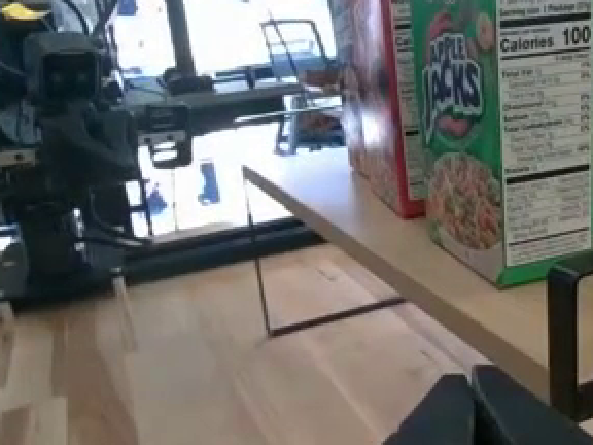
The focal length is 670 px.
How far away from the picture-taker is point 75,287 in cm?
72.0

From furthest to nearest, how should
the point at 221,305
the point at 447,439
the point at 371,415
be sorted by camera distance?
the point at 221,305, the point at 371,415, the point at 447,439

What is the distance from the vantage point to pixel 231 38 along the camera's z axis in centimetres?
393.0

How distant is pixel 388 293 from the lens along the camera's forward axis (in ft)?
2.064

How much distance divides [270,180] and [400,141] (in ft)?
0.523

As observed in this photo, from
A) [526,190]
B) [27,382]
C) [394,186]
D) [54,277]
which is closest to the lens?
[526,190]

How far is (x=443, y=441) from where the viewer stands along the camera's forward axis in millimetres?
73

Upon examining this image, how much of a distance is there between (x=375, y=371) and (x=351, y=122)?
18.4 cm

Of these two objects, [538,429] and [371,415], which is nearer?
[538,429]

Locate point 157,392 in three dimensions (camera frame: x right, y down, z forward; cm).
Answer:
(-10.1, 12.7, 51.1)

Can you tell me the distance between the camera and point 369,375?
1.584 feet

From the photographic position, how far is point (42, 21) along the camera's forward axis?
59.6 centimetres

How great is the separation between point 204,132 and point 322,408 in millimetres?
832

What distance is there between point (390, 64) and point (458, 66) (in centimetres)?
8.5

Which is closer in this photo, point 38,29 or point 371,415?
point 371,415

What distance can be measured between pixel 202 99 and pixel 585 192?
1051mm

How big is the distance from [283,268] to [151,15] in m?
1.132

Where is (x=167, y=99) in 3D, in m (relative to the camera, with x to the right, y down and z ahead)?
(-0.110, -0.107, 0.630)

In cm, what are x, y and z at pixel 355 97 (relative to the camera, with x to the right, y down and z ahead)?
(3.7, -7.4, 40.7)

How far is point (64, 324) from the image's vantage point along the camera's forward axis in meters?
0.673

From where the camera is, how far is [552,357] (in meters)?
0.174

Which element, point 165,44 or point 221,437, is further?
point 165,44

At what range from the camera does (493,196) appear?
22.5 centimetres
